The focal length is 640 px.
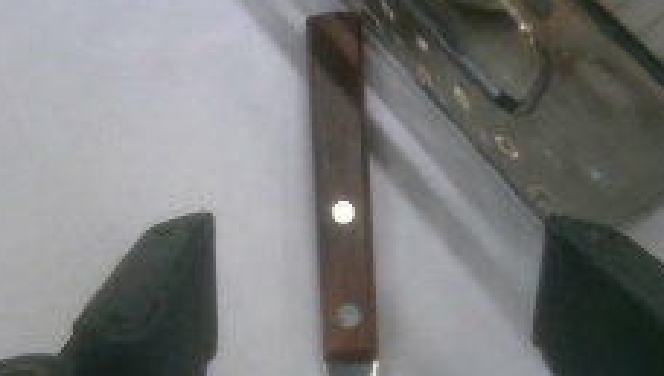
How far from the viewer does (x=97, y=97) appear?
0.189m

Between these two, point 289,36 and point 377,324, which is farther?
point 289,36

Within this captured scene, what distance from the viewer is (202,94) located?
0.188 m

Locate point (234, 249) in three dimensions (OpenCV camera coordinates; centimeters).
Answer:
(-2.7, 1.7, 17.1)

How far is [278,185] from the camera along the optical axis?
0.177 m

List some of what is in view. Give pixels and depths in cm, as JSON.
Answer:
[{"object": "fork", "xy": [339, 208], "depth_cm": 16.6}]

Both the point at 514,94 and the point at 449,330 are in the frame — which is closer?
the point at 514,94

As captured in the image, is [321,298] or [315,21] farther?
[315,21]

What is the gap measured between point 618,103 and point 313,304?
89mm

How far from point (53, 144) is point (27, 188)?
0.049ft

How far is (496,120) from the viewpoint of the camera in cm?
15.5

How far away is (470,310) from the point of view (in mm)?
163

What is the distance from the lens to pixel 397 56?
18.3cm

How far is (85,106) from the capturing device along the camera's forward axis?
188 millimetres

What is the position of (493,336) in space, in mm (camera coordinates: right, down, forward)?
(41, 38, 161)

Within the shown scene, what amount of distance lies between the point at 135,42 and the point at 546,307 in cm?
14.9

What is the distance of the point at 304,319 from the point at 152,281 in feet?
0.295

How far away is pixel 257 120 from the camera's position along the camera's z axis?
18.4cm
